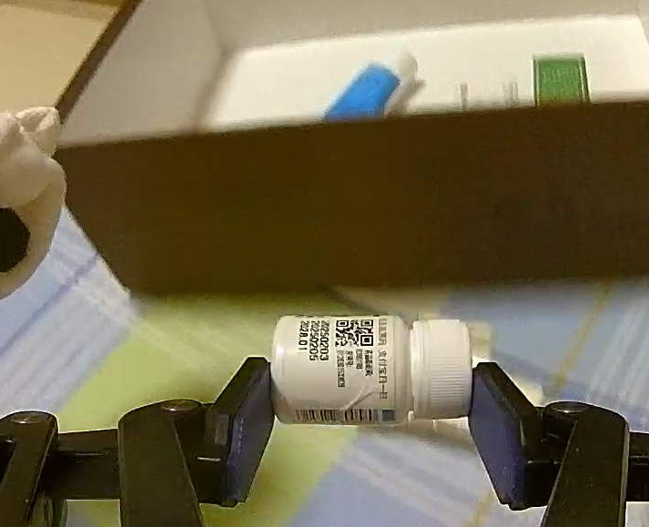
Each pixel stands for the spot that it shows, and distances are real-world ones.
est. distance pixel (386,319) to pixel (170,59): 36.7 cm.
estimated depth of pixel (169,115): 45.3 cm.
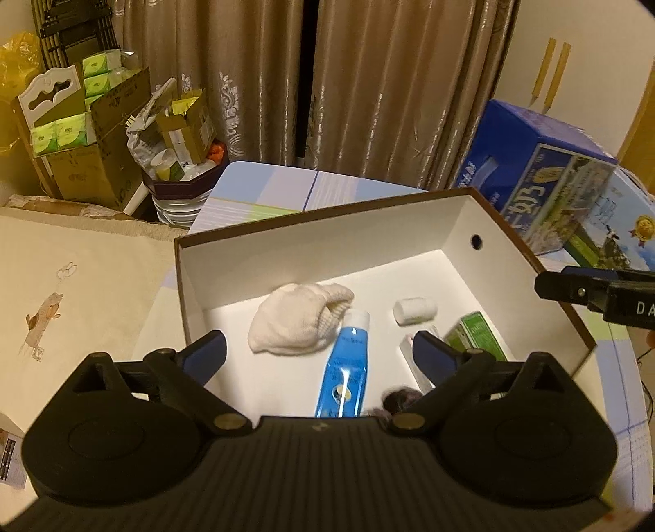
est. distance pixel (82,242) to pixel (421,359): 95.4 cm.
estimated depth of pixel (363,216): 30.0 cm.
